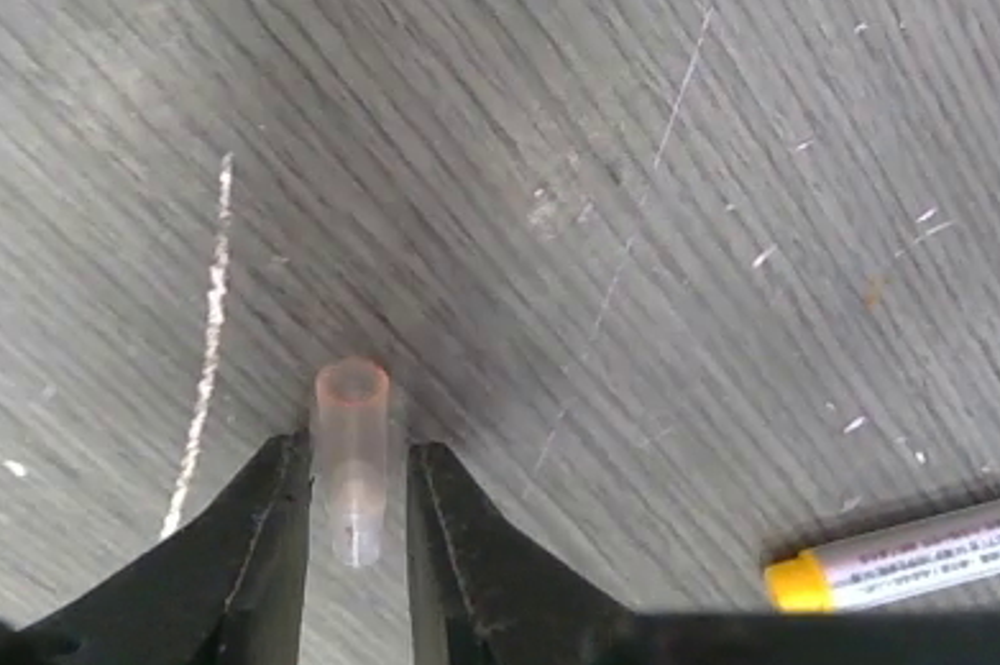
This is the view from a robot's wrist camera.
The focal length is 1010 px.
Starting from the centre of the picture, which direction leads away from the white scratch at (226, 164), right or left? -> right
Nudging the white scratch so it sits further from the image's vertical centre line means moving it which way, right or left? -> left
Sorting the small translucent pen cap at (351, 387) and the white scratch by pixel row counted from the top, largest first, which ends up first in the list: the white scratch or the small translucent pen cap at (351, 387)? -> the small translucent pen cap
